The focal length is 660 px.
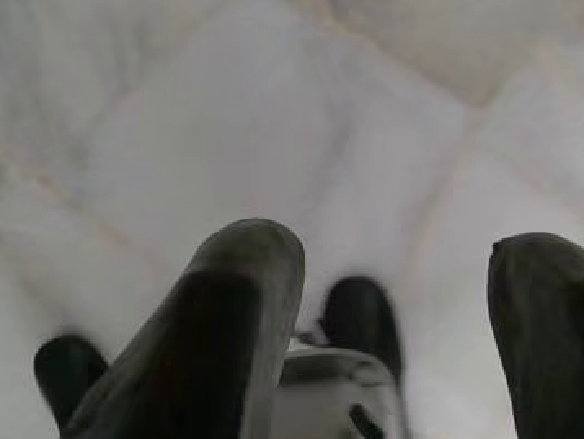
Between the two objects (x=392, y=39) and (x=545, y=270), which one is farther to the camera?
(x=392, y=39)

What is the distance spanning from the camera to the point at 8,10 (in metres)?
0.688

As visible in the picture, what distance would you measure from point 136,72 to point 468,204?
354 millimetres

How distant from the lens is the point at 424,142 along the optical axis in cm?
62.0

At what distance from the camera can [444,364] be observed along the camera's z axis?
654mm

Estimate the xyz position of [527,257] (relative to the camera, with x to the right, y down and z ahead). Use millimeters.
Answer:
(33, 5, 89)

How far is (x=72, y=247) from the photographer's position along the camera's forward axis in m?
0.685

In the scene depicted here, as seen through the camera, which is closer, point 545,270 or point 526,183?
point 545,270

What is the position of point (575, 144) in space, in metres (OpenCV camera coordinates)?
(0.270, -0.072, 0.601)

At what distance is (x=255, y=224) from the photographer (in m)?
0.094

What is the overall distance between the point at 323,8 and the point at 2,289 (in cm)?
43.7

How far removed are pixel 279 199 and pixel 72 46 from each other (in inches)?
10.31

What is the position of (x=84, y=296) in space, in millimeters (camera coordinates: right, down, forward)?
(-211, 78, 685)

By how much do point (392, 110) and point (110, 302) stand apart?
0.343 meters

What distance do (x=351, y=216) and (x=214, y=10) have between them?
243 mm

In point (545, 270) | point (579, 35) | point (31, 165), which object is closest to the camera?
point (545, 270)

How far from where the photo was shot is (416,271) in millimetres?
624

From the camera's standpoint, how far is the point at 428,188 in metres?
0.622

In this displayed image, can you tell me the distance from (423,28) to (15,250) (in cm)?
47.0

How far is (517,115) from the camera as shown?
1.988ft

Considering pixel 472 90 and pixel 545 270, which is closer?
pixel 545 270

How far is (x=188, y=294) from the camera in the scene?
73 mm

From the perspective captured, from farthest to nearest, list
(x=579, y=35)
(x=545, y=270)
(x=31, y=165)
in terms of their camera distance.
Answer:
(x=31, y=165) > (x=579, y=35) > (x=545, y=270)
